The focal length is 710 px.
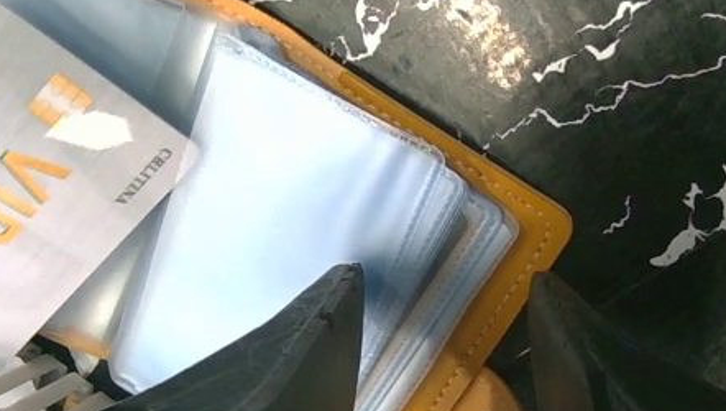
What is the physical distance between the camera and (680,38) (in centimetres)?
12.5

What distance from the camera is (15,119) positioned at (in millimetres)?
152

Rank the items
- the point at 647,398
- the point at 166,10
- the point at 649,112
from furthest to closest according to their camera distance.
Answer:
the point at 166,10 → the point at 649,112 → the point at 647,398

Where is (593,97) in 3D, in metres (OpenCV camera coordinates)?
(0.045, -0.021, 0.134)

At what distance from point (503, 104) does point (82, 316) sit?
0.118m

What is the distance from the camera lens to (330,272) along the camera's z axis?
14.5 cm

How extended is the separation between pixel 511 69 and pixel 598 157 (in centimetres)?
2.5

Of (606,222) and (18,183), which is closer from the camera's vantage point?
(606,222)

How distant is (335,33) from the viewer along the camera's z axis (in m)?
0.153

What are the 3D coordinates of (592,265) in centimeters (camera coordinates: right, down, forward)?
(4.8, 1.2, 14.3)

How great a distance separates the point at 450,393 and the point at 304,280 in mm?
42

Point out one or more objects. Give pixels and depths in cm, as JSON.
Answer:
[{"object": "silver VIP card", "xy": [2, 194], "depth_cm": 16.1}]

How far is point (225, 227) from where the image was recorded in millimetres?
160

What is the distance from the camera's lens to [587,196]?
0.458ft

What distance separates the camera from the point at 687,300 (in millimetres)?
137

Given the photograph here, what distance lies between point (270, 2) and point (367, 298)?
0.222 ft

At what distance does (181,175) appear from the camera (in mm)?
161

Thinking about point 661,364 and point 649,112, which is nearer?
point 661,364
